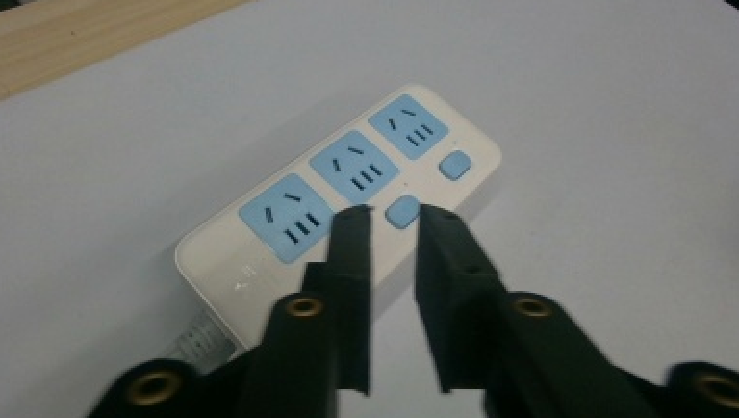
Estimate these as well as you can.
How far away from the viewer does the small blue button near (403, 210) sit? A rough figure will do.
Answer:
About 20 cm
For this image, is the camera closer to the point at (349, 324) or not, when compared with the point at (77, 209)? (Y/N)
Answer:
Y
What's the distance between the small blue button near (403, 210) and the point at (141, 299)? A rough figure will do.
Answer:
About 13 cm
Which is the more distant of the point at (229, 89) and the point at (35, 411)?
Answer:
The point at (229, 89)
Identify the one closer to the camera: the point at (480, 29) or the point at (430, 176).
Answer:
The point at (430, 176)
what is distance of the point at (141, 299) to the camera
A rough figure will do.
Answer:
About 18 cm
